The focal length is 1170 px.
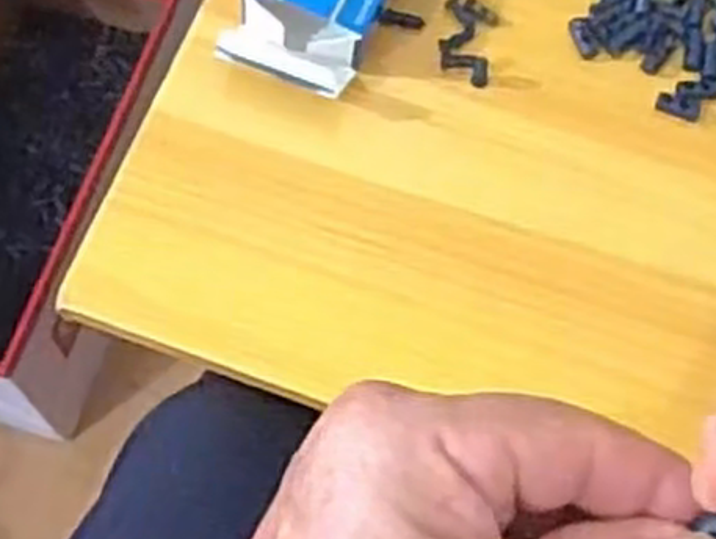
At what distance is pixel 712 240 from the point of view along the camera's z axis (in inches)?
18.47

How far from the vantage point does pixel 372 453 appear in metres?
0.22

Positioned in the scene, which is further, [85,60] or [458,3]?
[85,60]

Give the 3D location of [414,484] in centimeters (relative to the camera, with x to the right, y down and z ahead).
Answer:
(1.0, 3.9, 21.9)

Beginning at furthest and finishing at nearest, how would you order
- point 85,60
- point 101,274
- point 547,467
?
point 85,60, point 101,274, point 547,467

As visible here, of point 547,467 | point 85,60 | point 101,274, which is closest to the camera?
point 547,467

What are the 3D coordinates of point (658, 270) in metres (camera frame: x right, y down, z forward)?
(0.118, 0.000, 0.463)

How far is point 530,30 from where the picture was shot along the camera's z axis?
501 mm

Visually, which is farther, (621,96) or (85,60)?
(85,60)

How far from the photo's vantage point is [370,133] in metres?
0.49

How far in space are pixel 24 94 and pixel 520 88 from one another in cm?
60.4

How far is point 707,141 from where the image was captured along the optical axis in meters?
0.49

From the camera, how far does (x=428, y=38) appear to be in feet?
1.64

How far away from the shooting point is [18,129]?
0.98 meters

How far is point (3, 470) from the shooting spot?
3.159 ft

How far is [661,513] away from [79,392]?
69.8cm

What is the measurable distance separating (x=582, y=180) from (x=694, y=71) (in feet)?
0.23

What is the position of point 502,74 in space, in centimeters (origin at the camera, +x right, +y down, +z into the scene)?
(6.2, -8.4, 49.6)

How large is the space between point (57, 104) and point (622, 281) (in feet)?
2.17

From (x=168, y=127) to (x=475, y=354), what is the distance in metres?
0.16

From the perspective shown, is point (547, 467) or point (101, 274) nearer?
point (547, 467)

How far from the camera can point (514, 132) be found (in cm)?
48.8

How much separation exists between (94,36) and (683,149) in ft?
2.11
